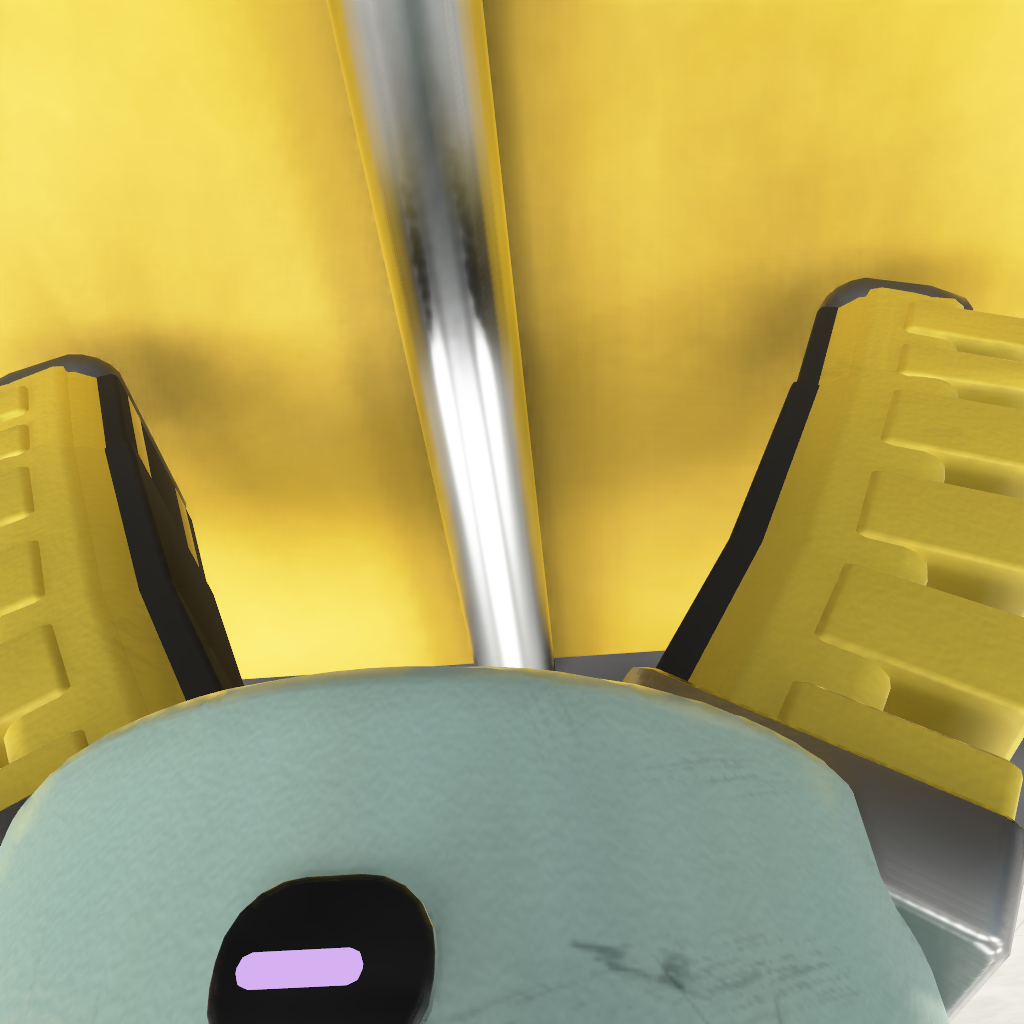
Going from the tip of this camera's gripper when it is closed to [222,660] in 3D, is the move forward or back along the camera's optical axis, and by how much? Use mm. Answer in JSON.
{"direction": "back", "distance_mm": 22}

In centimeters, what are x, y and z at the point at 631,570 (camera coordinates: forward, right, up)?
(16.2, 2.3, -1.1)

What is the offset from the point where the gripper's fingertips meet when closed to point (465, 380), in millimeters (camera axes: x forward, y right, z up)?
(-6, -1, 6)

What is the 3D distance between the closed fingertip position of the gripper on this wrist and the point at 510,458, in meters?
0.008

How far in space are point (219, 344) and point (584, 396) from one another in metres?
0.056

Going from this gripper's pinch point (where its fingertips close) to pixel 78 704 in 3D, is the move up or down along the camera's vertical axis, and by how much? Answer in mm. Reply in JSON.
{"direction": "down", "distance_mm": 27}

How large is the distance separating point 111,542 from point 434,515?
7.1 centimetres

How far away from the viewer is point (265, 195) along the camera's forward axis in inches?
4.32

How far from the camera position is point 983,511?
0.074 meters

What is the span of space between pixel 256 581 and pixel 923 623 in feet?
0.416

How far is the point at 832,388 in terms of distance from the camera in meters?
0.091

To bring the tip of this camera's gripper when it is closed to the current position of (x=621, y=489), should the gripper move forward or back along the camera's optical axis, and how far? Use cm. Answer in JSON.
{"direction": "forward", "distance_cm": 2.9}

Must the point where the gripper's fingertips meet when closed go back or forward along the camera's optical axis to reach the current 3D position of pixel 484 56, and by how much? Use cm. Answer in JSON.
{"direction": "back", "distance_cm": 2.8}

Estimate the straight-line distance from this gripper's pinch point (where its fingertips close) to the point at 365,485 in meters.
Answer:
0.035

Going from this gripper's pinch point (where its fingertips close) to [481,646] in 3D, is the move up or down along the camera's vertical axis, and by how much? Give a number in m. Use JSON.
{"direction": "down", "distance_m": 0.036}

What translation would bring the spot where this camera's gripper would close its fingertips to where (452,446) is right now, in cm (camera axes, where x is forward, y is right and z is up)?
(0.2, -0.3, -0.2)

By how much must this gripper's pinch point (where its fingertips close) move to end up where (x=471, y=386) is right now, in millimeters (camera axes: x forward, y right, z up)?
(-6, 0, 6)

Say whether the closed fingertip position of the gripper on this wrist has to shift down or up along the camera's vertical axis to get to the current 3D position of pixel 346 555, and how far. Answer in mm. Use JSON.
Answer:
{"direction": "down", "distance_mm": 19}

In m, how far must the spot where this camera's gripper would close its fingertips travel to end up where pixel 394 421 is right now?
0.023

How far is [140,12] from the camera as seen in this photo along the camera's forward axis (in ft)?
0.311
